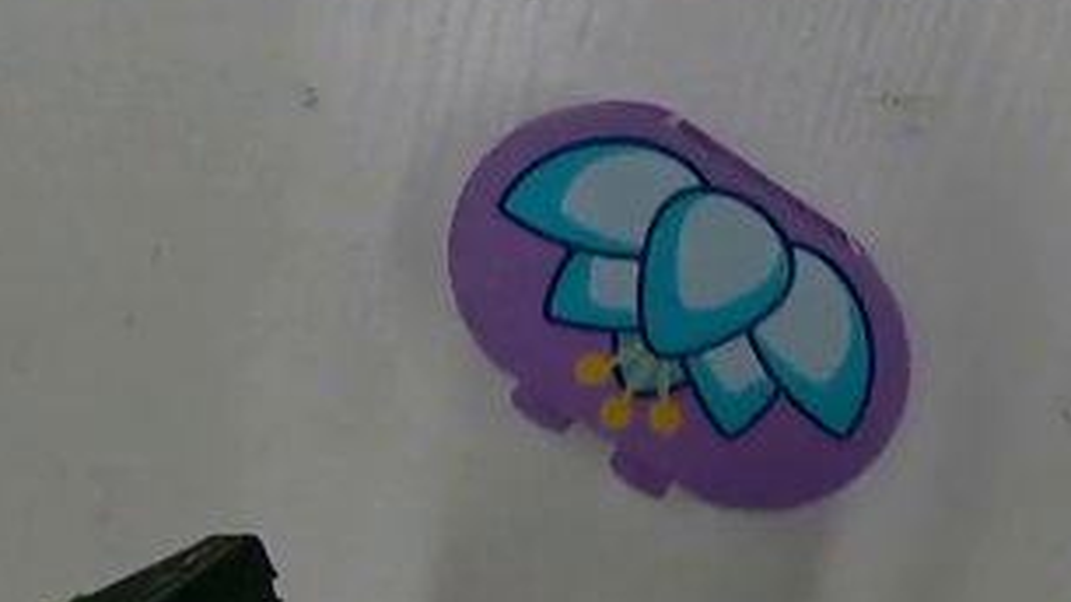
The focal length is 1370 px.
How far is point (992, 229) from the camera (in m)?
0.20
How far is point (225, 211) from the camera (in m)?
0.20
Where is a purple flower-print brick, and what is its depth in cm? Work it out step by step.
Pixel: (666, 306)
Endpoints: (473, 174), (874, 455)
Size in pixels = √((874 − 473)² + (455 − 174)²) = 490 px
Actual size ≈ 6.5 cm
Depth = focal length × actual size / size in pixels = 1370 × 6.5 / 490 = 18.2 cm
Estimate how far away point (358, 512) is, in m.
0.22
